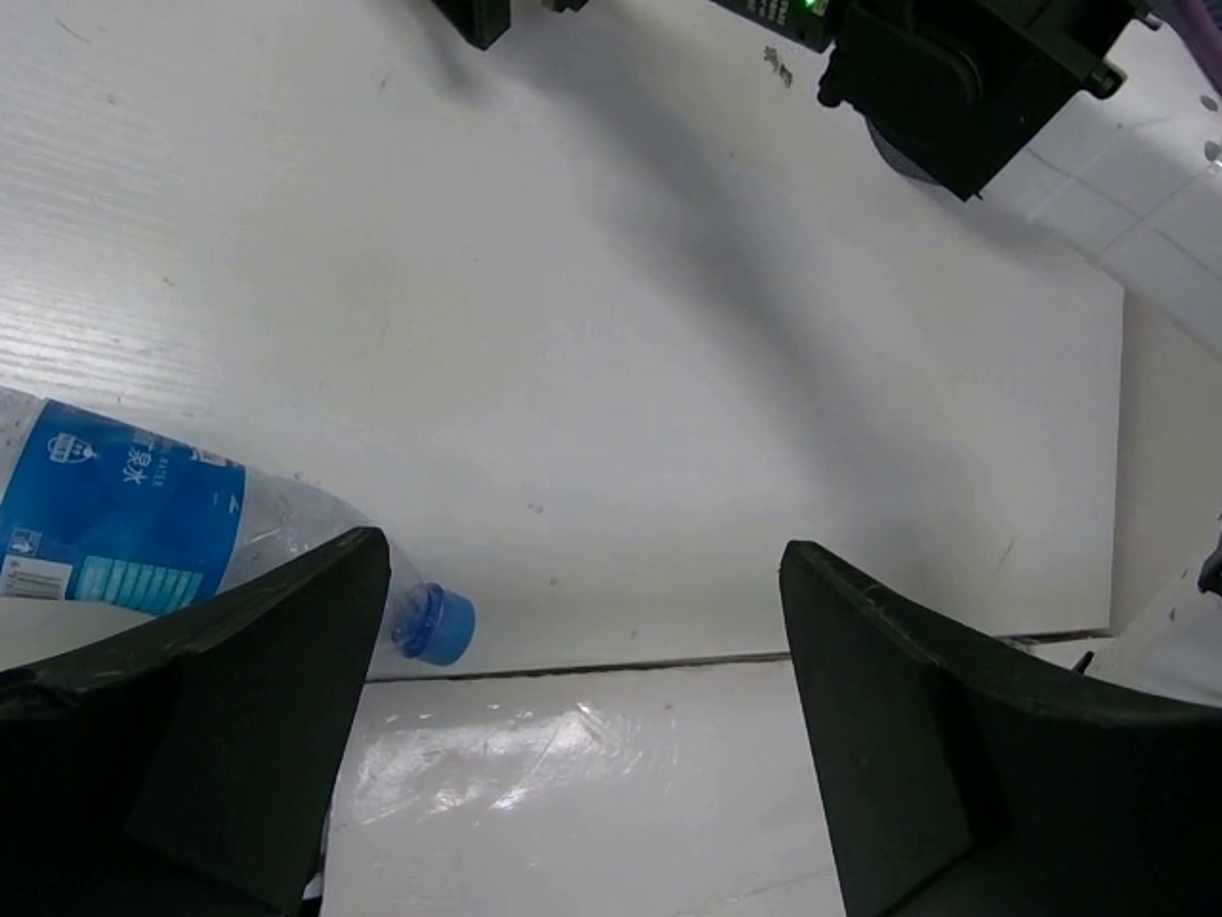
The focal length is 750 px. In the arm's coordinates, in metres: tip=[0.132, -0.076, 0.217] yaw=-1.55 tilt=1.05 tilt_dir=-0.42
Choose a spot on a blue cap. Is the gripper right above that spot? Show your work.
Blue cap: pixel (451, 635)
Going straight down, the gripper lands at: (306, 511)
Gap right in the image ≈ 0.053 m
Gap up in the image ≈ -0.053 m
Image right, in the arm's axes = (cos(yaw), sin(yaw)) = (cos(-1.55), sin(-1.55)) = (0.021, -1.000)
Image up, in the arm's axes = (-sin(yaw), cos(yaw)) = (1.000, 0.021)
Move = gap right × image right + gap up × image up = 0.053 × (0.021, -1.000) + (-0.053) × (1.000, 0.021) = (-0.052, -0.054) m
Target = tip + move = (0.132, -0.076) + (-0.052, -0.054) = (0.080, -0.130) m
Length of the move = √((-0.052)² + (-0.054)²) = 0.075 m
Lined up (within 0.02 m)? 0.075 ≥ 0.02, so no
